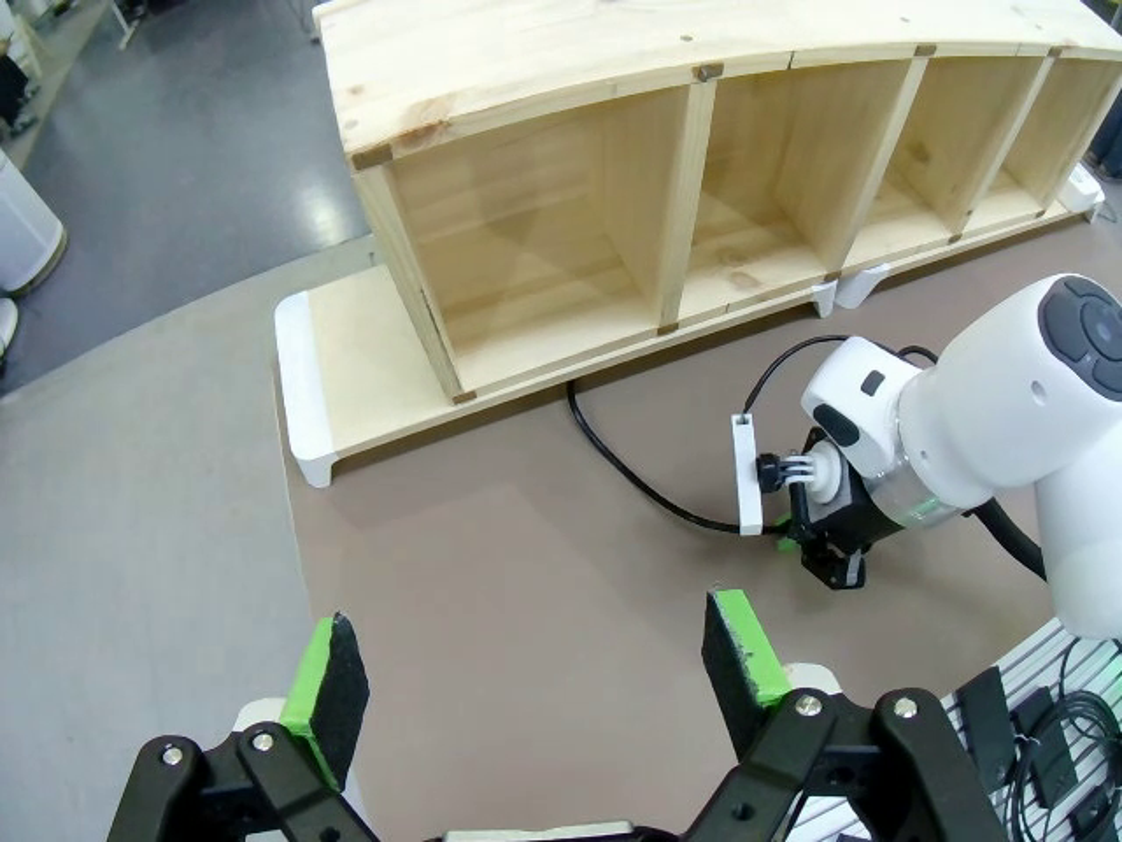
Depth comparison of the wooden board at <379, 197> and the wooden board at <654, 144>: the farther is the wooden board at <654, 144>.
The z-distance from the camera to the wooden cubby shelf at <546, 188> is 60.1 cm.
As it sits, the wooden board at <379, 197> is 31.3 cm tall.
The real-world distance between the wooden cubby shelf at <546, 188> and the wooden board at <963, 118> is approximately 44.7 cm.
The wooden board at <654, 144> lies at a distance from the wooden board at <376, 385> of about 32.1 cm.
